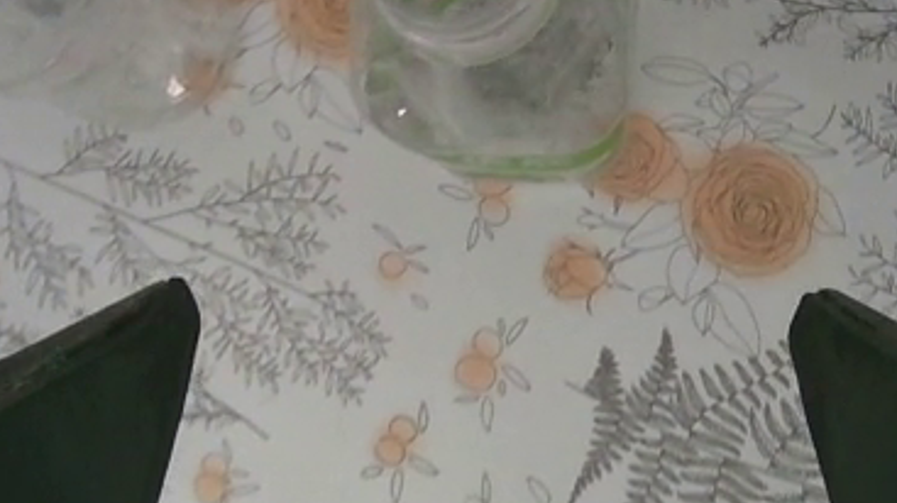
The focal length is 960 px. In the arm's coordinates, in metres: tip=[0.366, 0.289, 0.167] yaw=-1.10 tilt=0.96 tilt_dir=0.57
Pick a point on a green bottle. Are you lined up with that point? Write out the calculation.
Green bottle: at (492, 6)
Where the gripper would land, going straight down: (564, 289)
Offset right in the picture ≈ -0.001 m
Offset up in the picture ≈ 0.050 m
Picture right, in the arm's axes = (cos(yaw), sin(yaw)) = (cos(-1.10), sin(-1.10)) = (0.454, -0.891)
Picture up, in the arm's axes = (-sin(yaw), cos(yaw)) = (0.891, 0.454)
Move = offset right · picture right + offset up · picture up = -0.001 · (0.454, -0.891) + 0.050 · (0.891, 0.454) = (0.044, 0.024) m
Goal = tip + move = (0.366, 0.289) + (0.044, 0.024) = (0.410, 0.313) m
Distance to move = √(0.044² + 0.024²) = 0.050 m
Lined up (within 0.02 m)? 0.050 ≥ 0.02, so no
